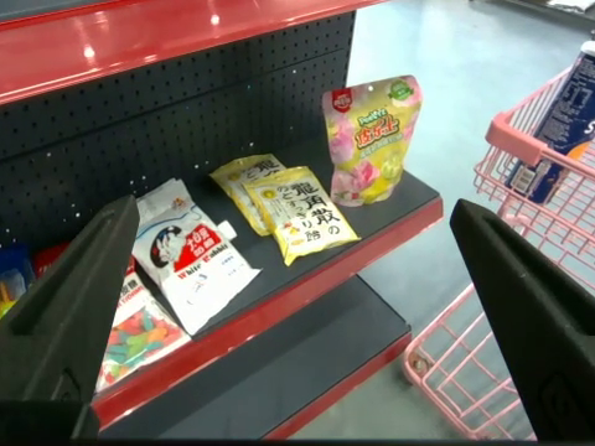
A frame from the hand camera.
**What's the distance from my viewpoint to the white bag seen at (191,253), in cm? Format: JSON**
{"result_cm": 58.4}

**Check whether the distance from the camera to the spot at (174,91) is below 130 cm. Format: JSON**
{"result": true}

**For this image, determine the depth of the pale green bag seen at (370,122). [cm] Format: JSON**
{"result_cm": 65.8}

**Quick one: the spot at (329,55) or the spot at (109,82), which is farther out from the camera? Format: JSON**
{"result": "spot at (329,55)"}

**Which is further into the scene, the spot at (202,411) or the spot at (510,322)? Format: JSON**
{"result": "spot at (202,411)"}

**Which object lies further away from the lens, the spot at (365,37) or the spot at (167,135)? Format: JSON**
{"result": "spot at (365,37)"}

